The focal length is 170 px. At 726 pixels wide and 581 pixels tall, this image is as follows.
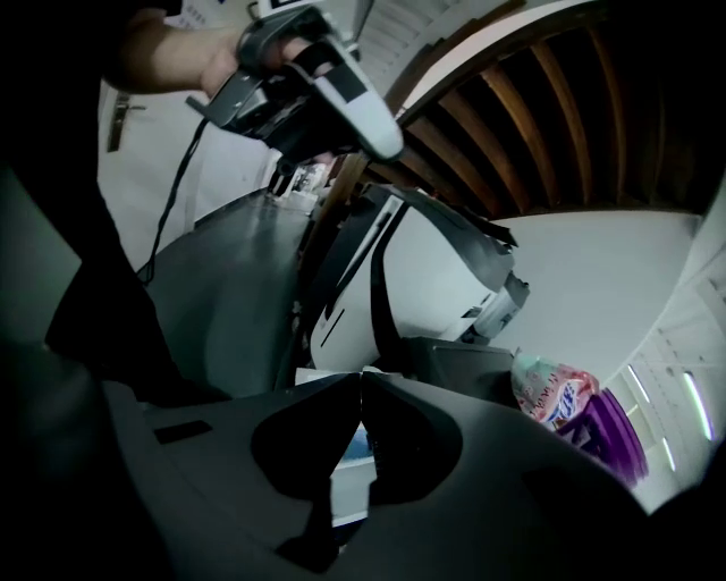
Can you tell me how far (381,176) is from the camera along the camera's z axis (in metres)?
1.435

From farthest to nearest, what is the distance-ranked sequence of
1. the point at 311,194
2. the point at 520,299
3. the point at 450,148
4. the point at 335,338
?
the point at 311,194 → the point at 450,148 → the point at 520,299 → the point at 335,338

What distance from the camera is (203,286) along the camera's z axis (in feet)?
3.202

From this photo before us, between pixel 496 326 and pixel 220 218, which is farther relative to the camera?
pixel 220 218

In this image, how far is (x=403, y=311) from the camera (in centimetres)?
49.0

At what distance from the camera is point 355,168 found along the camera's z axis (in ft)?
3.735

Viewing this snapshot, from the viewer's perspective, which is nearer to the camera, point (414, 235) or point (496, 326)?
point (414, 235)

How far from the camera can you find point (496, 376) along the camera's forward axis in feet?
0.965

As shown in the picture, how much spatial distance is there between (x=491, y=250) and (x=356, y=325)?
480mm

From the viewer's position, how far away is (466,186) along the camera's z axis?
1.159 m

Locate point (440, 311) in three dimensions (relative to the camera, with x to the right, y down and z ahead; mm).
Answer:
(229, 62, 459)

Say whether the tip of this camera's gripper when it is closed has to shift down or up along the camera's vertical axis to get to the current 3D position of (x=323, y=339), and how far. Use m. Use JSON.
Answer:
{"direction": "down", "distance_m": 0.167}

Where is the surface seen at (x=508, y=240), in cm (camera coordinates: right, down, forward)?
(47.9, -16.0, 43.9)

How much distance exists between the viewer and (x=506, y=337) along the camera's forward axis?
1.078m

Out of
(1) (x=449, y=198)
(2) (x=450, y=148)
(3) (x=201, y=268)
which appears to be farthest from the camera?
(1) (x=449, y=198)

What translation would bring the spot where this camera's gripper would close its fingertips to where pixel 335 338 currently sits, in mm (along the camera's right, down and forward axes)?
(-94, 144, 561)

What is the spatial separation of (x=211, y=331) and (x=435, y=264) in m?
1.177

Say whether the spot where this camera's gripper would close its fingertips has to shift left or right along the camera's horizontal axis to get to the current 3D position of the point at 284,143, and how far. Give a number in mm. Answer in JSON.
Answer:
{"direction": "left", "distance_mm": 64}

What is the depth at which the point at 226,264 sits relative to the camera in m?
1.239

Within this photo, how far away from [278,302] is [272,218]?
175.9cm

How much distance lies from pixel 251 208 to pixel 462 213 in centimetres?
289.8

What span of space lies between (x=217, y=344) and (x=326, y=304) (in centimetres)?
69.6

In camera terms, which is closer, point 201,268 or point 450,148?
point 450,148

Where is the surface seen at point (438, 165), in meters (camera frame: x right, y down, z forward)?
(0.621, -0.992, 1.116)

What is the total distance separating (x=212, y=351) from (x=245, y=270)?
0.782m

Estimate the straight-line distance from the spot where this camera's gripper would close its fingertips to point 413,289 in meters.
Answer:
0.397

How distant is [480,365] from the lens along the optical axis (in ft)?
0.957
